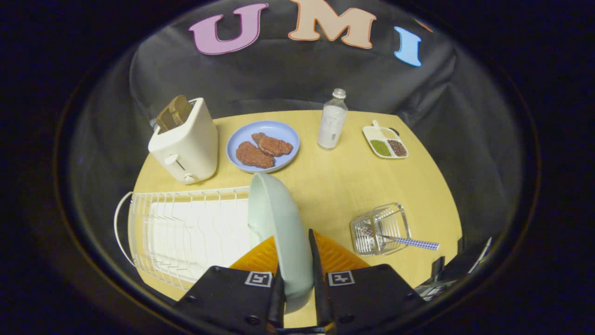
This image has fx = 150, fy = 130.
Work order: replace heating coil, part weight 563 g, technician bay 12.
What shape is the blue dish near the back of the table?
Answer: The blue dish is round.
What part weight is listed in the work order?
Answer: The listed part weight is 563 g.
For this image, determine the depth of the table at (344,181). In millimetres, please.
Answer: 377
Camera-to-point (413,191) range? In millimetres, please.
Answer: 369
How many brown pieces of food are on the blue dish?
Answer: Two pieces
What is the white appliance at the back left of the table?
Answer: It is a toaster.
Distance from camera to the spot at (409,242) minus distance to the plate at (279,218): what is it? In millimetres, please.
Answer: 81
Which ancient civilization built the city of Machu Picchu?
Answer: The Inca
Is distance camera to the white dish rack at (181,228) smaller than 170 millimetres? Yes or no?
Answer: no
